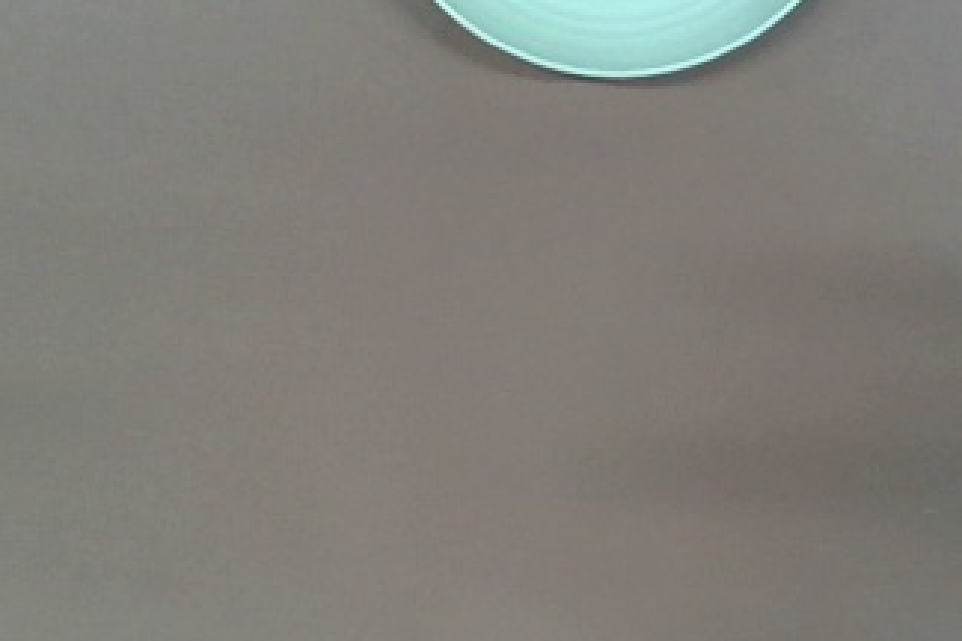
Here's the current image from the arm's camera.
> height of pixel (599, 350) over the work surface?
About 0.0 centimetres.
